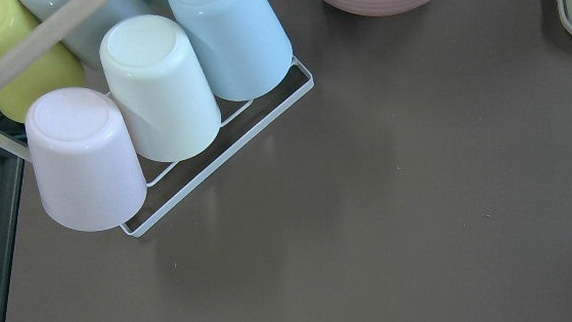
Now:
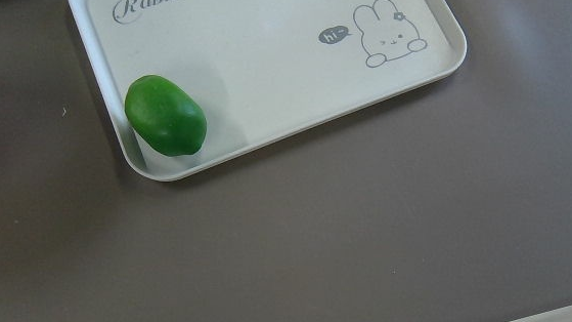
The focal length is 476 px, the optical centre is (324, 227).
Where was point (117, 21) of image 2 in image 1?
out of view
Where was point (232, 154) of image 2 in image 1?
out of view
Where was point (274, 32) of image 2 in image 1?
out of view
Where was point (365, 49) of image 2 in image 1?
out of view
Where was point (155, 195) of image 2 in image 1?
[570, 51]
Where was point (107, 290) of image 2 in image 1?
[515, 113]
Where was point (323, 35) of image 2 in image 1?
out of view
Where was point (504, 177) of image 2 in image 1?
out of view
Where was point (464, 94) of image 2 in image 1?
out of view
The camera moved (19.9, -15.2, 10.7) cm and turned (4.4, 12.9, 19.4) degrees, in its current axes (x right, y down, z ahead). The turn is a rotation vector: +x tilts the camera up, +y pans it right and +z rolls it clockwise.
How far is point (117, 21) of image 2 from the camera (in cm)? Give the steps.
Match in image 1: out of view, so can't triangulate
Depth ≈ 41.6 cm
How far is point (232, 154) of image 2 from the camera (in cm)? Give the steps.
Match in image 1: out of view, so can't triangulate
Depth ≈ 38.4 cm
